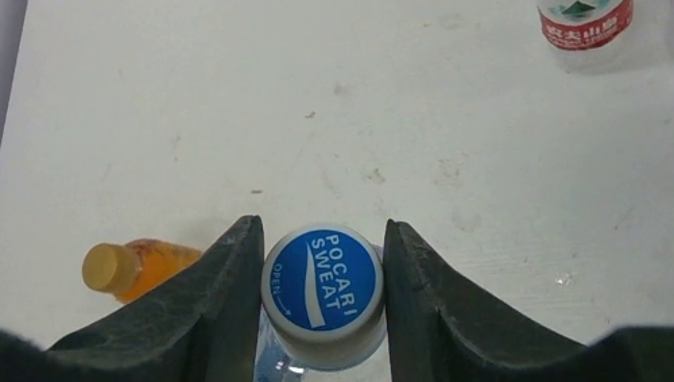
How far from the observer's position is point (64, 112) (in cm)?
72.5

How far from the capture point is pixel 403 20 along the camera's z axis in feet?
1.841

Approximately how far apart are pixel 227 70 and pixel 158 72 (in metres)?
0.098

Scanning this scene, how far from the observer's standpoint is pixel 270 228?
0.567 m

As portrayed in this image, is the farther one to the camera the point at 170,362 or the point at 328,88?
the point at 328,88

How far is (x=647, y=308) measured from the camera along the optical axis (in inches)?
16.74

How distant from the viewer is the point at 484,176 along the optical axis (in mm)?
495

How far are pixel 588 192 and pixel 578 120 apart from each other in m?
0.060

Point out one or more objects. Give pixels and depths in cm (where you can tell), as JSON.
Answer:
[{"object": "round blue-and-white plastic screw cap", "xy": [322, 286], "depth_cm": 13.9}, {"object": "small orange bottle", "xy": [161, 263]}, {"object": "orange-gold cap", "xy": [108, 267], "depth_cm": 48.2}]

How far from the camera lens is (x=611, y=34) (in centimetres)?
42.4

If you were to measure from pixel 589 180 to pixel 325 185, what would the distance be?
0.753 ft

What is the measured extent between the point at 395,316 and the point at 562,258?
375 millimetres

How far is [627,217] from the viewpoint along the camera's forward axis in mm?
444

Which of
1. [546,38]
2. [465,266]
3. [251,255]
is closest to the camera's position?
[251,255]

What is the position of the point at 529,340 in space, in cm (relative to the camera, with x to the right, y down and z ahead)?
(2.5, 1.9, 7.7)

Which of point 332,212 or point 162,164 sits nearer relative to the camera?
point 332,212

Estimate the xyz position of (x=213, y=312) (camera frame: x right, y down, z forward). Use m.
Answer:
(-0.018, 0.018, 0.088)

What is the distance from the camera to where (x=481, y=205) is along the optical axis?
1.609 ft
